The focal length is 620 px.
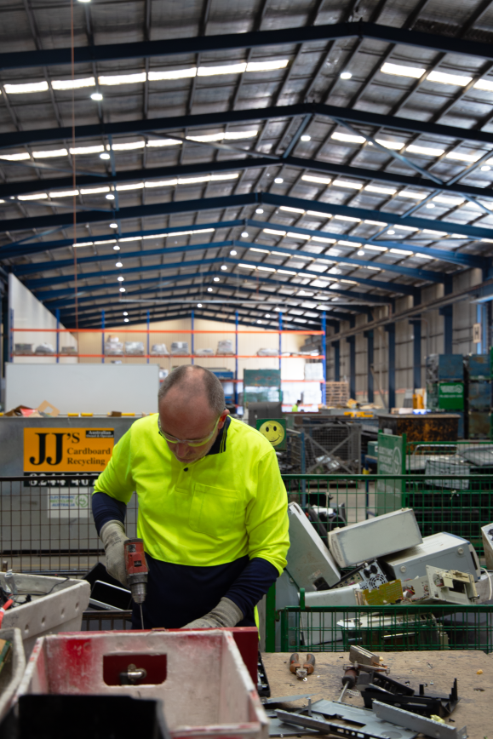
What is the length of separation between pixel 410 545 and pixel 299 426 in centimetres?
894

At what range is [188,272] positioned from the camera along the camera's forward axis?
94.8ft

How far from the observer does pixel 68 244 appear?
19.2 meters

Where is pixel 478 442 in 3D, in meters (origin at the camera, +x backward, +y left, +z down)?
(-6.58, -2.45, 0.77)

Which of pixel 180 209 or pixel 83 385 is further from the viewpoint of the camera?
pixel 180 209

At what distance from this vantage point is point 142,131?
12.5 meters

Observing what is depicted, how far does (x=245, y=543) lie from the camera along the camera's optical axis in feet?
7.46

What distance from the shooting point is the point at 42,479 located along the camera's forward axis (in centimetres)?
419

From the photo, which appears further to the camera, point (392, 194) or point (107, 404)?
point (392, 194)

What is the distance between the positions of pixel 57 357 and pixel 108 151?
9.85 meters

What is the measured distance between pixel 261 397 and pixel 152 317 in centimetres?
1872

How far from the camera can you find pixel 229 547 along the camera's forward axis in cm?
221

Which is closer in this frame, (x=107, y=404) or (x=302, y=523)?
(x=302, y=523)

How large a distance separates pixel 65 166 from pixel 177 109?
3078 mm

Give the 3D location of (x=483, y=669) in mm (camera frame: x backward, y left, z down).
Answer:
(-2435, -936, 1187)

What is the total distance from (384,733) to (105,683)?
0.98 meters

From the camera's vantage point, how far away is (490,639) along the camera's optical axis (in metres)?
3.43

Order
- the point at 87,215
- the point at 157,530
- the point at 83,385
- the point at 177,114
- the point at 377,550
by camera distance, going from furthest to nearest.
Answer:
the point at 87,215
the point at 177,114
the point at 83,385
the point at 377,550
the point at 157,530

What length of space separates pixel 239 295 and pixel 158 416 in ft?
105

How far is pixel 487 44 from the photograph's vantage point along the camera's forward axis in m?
10.2

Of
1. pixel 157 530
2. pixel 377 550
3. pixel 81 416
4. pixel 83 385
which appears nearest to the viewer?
pixel 157 530

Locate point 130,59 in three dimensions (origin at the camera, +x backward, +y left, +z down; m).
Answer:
(-9.82, 1.79, -4.80)

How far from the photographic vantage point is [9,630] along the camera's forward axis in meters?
1.50
